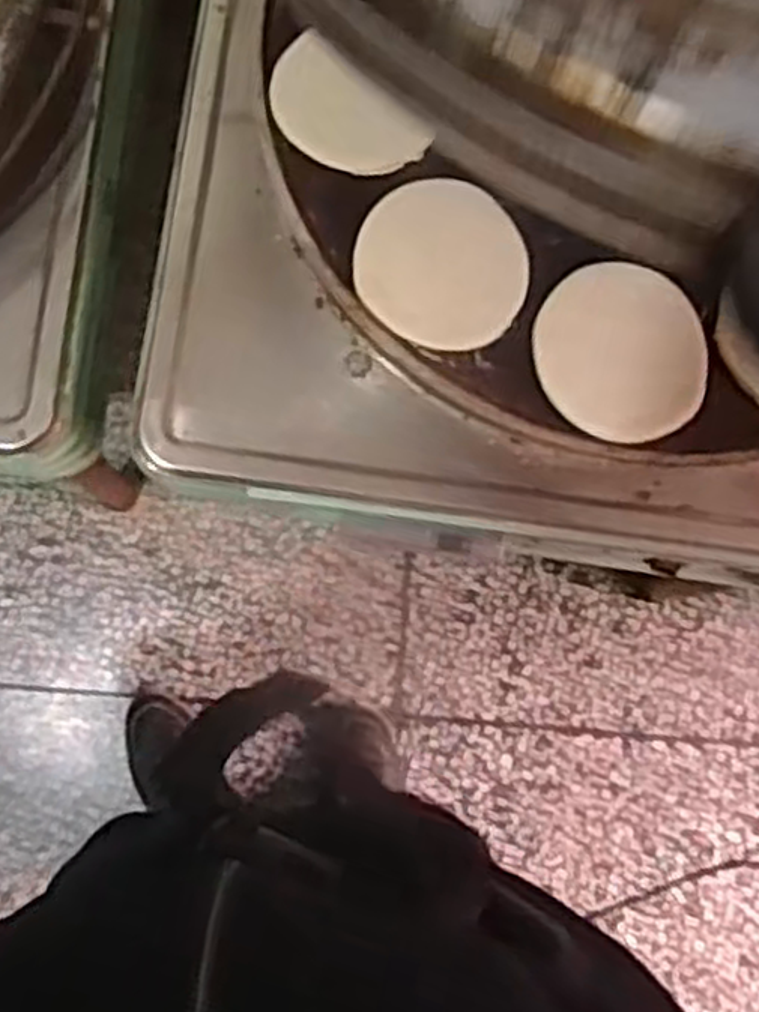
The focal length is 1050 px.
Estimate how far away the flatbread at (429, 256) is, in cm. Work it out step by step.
Edges: (351, 266), (530, 266)
Actual size ≈ 12.1 cm
Size in pixels = 530 - 351 = 179 px
Distance from the camera = focal length · actual size / size in pixels = 1050 · 12.1 / 179 = 71.0 cm
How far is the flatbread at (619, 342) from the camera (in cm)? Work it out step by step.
Edges: (622, 262), (622, 446)
Actual size ≈ 12.3 cm
Size in pixels = 446 - 262 = 184 px
Distance from the camera = focal length · actual size / size in pixels = 1050 · 12.3 / 184 = 70.2 cm
